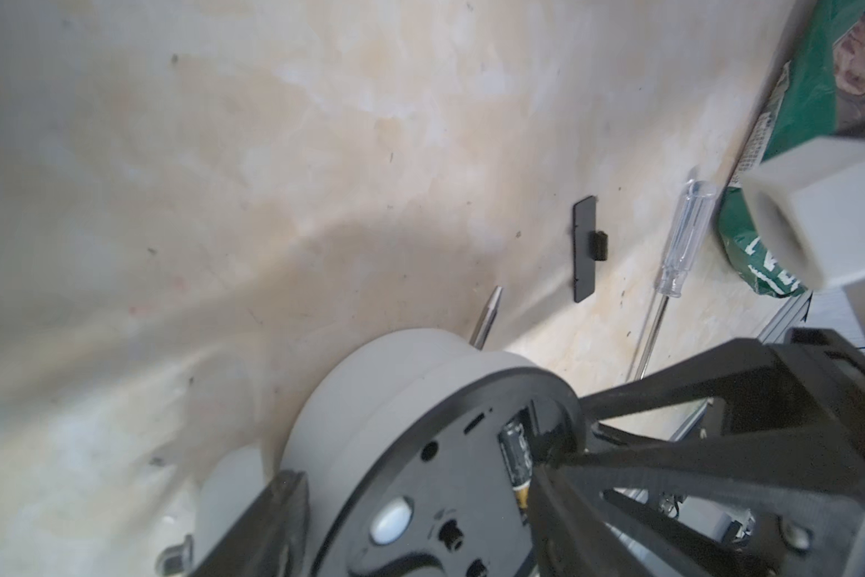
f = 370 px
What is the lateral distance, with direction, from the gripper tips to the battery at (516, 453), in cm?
3cm to the right, more or less.

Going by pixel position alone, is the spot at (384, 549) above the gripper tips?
No.

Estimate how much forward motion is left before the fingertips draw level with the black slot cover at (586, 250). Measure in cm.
I'd say 12cm.

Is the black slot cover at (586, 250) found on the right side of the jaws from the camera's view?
yes

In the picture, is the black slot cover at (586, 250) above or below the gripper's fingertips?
The black slot cover at (586, 250) appears above the gripper's fingertips in the picture.

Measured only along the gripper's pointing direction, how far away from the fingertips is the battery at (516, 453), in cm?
Estimated 2cm.

